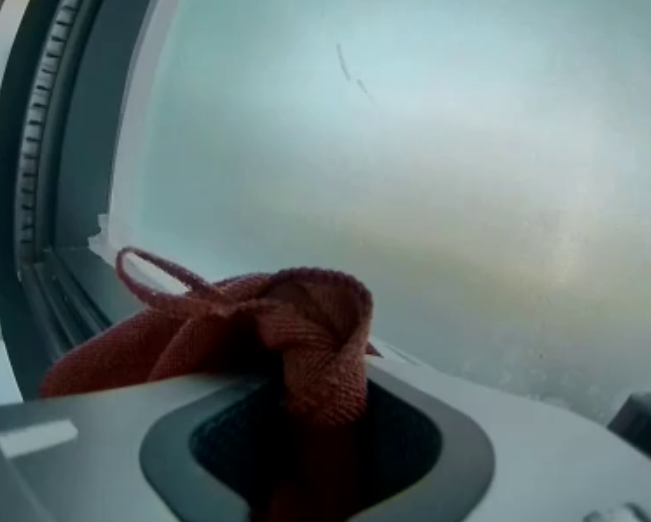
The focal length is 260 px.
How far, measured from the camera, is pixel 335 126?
11.0cm

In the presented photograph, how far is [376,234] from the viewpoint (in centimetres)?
11.0

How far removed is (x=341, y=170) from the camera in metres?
0.112

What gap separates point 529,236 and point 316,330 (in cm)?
8.6

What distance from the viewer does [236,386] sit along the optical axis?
2.96 inches

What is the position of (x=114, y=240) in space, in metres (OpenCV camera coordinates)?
(-0.201, -0.015, 0.210)

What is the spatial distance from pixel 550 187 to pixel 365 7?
119 mm

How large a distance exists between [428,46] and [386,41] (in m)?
0.020

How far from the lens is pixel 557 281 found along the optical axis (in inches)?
3.28

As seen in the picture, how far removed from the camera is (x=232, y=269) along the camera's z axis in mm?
147

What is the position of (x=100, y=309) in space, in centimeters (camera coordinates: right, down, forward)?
(-14.5, 3.5, 13.9)

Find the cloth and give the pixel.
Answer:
[274, 351]

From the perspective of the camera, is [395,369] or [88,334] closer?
[395,369]

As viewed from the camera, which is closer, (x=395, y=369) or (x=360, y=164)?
(x=395, y=369)

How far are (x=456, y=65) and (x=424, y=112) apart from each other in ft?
0.084

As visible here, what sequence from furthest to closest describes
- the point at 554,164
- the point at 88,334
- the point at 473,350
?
the point at 88,334
the point at 473,350
the point at 554,164

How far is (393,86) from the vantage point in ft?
0.317

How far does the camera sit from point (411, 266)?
4.18 inches
